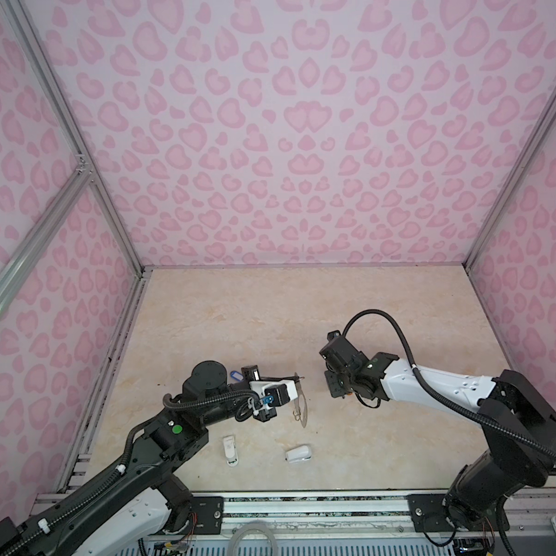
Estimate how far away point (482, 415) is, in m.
0.458
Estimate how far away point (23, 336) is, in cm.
74.7
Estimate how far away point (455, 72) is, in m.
0.807
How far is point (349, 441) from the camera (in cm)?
85.5
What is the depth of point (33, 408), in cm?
78.0
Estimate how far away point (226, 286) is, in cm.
117.8
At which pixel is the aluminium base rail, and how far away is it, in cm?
(298, 514), 76.3 cm
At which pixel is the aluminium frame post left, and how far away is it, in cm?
(39, 53), 74.0 cm
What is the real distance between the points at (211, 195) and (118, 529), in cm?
83.6
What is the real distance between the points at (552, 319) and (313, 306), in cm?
64.4
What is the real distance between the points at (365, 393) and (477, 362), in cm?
51.4
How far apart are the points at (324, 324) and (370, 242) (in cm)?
34.0
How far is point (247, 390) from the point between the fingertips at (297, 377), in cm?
11.7
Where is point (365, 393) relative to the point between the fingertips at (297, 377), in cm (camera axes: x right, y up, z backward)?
12.5, -1.8, 5.0
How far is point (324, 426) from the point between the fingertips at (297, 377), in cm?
25.7
